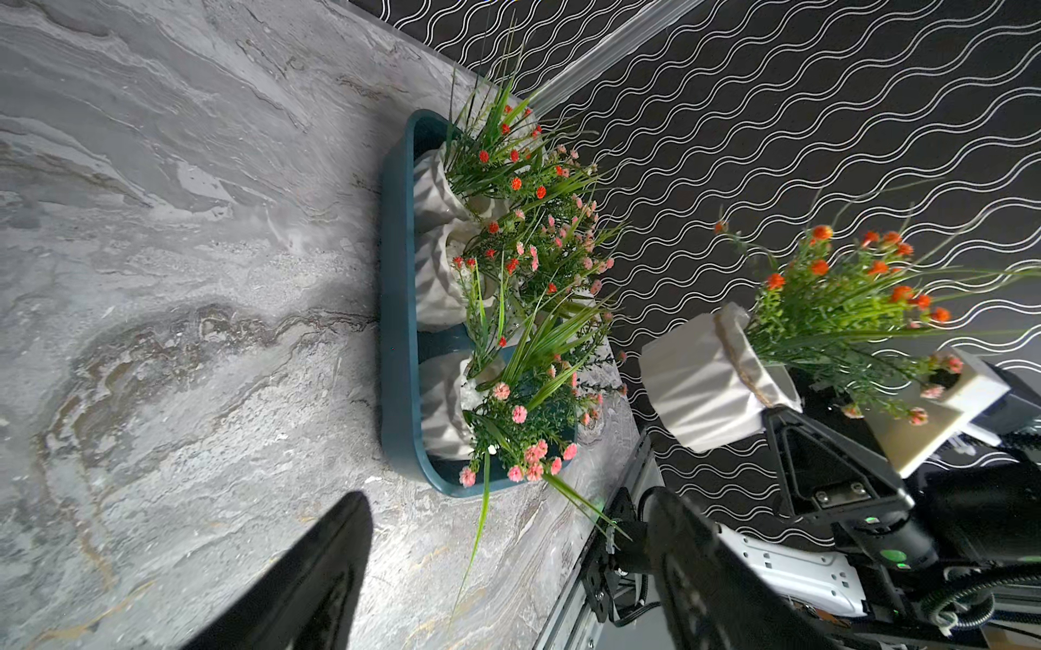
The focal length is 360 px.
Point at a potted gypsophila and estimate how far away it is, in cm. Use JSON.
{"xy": [851, 296], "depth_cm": 26.1}
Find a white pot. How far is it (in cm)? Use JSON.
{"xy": [702, 400], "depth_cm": 28.0}
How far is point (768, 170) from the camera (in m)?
0.625
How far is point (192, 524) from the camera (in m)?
0.212
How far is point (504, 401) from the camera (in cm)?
24.7
